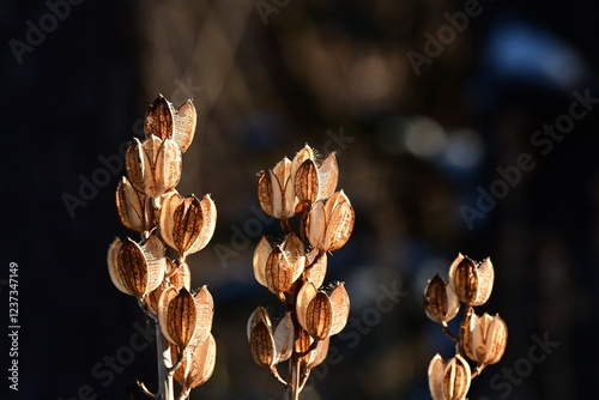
Straight-line distance, the point at (x=301, y=319) to the dried seed pod seen at (x=187, y=222) in cm? Format: JSON
Answer: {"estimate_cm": 12.4}
Please verify whether the lens is less than 200 cm from the dried seed pod seen at (x=187, y=222). Format: JSON
Answer: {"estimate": true}
Any idea how far the point at (x=207, y=211) is from the point at (x=192, y=332) in cm? Format: JSON
Answer: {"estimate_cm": 9.7}
i need the depth for the point at (x=301, y=319)
(in cm) Format: JSON
Answer: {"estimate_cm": 104.4}
Check whether the distance from the camera to the point at (x=192, y=332) is below 70 cm. Format: JSON
Answer: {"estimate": false}
What is the depth value of the point at (x=207, y=211) in cm? Format: JSON
Answer: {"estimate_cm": 102.6}
